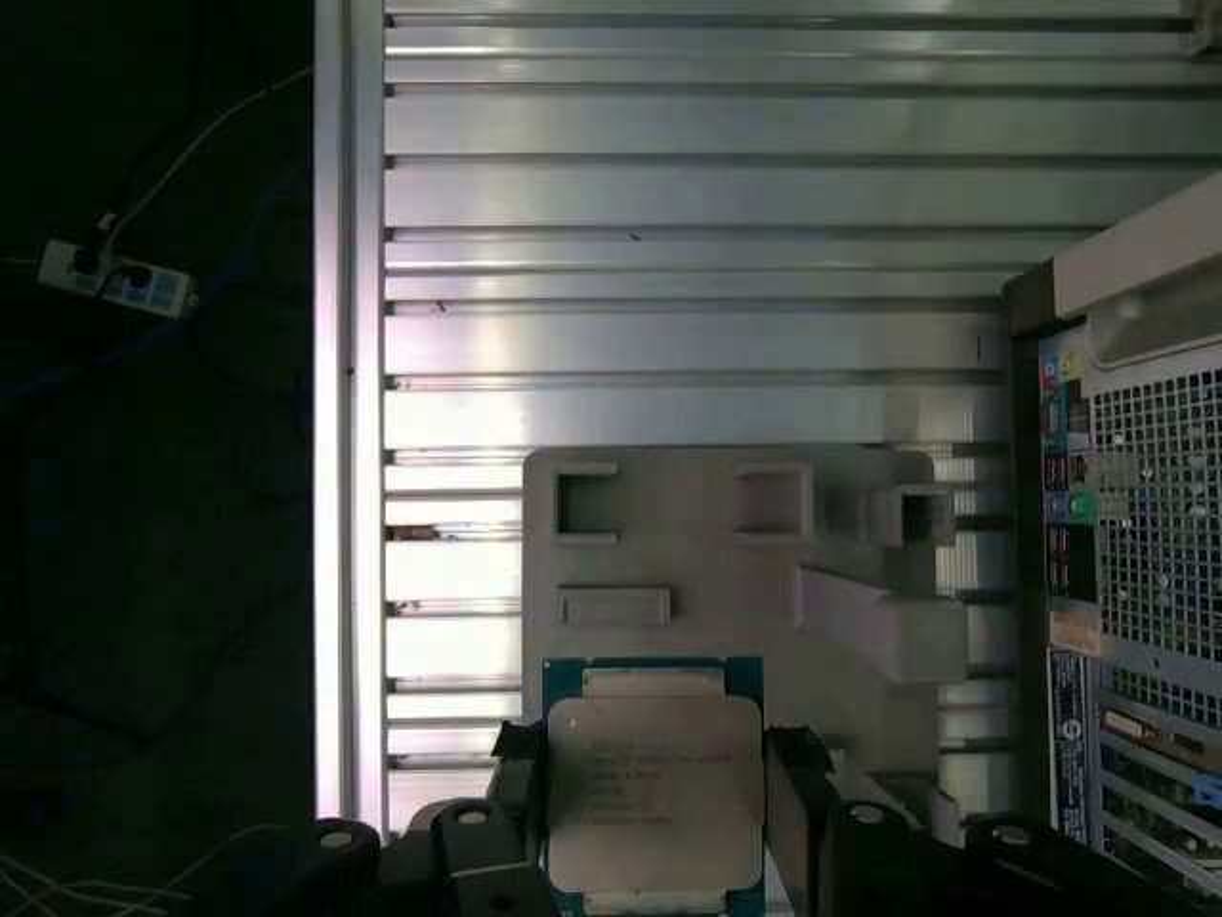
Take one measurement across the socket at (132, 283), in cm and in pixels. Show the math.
Real span: about 24.5 cm
Edges: (43, 261), (195, 299)
Span in the image = sqrt((195 - 43)^2 + (299 - 261)^2) = 157 px
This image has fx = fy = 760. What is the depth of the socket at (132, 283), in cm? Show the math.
Distance from the camera = focal length * real span / span in the image = 760 * 24.5 / 157 = 118.6 cm
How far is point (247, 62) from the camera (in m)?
1.232
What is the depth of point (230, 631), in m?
1.195
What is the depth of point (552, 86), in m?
0.408
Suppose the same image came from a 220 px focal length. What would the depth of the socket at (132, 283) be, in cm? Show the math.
Distance from the camera = focal length * real span / span in the image = 220 * 24.5 / 157 = 34.3 cm
